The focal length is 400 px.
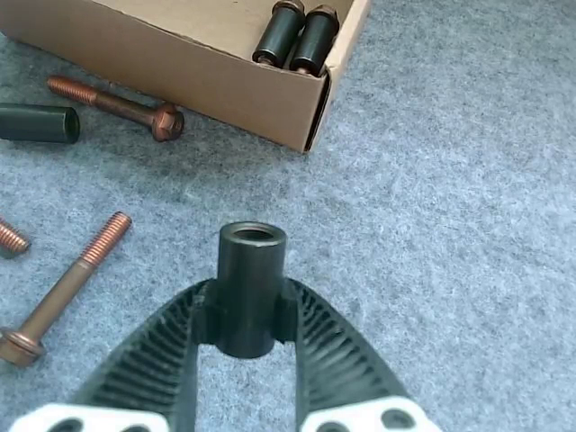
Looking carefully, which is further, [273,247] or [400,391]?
[273,247]

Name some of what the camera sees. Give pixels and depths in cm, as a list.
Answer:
- black sleeve (250, 271): 10.9 cm

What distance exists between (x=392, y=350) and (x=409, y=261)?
0.045 meters

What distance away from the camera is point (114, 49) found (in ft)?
0.631

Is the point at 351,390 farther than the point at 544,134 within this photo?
No

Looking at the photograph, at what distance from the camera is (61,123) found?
20.3 centimetres

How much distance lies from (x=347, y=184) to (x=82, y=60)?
0.155 m

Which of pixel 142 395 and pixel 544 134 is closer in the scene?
pixel 142 395

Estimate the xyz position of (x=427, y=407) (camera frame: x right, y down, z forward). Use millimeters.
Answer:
(60, 87, 184)

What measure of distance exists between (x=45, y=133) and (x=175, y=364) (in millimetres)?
170

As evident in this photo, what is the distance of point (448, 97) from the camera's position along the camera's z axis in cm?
24.9

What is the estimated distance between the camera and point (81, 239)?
0.658 feet

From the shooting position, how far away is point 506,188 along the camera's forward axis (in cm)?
22.9

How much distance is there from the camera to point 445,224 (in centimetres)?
21.8

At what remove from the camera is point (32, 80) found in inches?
9.11

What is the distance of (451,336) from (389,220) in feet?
0.210

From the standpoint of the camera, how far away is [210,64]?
0.177 m

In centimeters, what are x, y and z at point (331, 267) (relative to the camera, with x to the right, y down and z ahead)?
(1.9, 2.6, 20.5)
